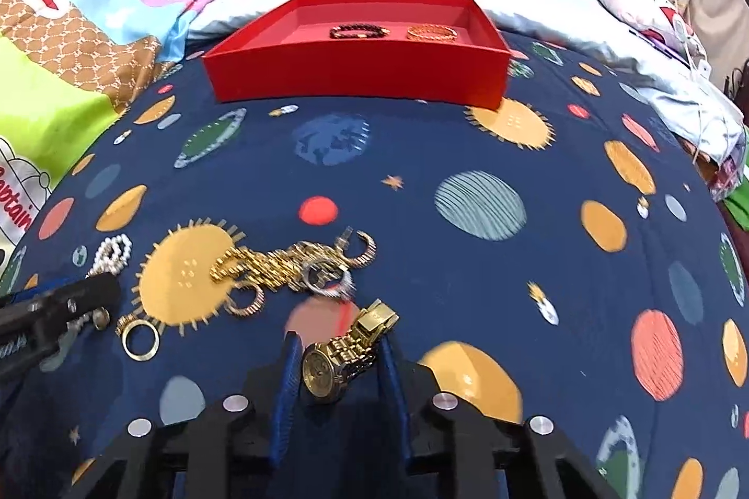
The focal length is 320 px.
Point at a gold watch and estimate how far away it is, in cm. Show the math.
Position in the image: (334, 362)
Edges: (307, 389), (387, 306)
Size in pixels = √((387 - 307)² + (389 - 306)²) = 115 px
Actual size ≈ 4.3 cm
Depth = focal length × actual size / size in pixels = 320 × 4.3 / 115 = 12.0 cm
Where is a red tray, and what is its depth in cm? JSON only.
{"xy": [282, 54], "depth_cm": 20.2}
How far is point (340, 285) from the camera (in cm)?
14.1
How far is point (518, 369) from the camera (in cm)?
11.2
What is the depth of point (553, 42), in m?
0.31
